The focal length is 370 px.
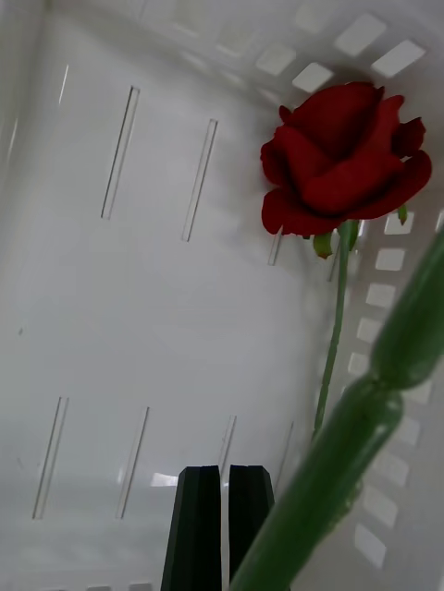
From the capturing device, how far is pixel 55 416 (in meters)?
0.201

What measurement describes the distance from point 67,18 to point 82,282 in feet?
0.432

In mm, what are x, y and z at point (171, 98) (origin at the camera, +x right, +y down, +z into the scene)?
(-26, -111, 202)

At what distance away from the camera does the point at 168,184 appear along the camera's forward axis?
0.208m

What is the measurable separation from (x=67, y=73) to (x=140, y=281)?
113mm

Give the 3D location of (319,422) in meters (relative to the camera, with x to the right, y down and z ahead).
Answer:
(0.073, 0.090, 0.258)

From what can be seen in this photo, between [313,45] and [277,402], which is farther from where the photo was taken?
[277,402]

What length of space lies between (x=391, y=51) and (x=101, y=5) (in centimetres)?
14.4

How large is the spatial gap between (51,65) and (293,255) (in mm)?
171

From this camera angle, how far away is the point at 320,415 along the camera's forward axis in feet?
0.843

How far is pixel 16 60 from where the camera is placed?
172 mm

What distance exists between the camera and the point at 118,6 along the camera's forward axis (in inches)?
7.10

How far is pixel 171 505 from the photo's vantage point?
230 mm

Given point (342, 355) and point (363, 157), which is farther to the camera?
point (342, 355)

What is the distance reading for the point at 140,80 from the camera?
0.195m

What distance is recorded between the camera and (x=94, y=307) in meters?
0.201

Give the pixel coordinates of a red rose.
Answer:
(340, 160)
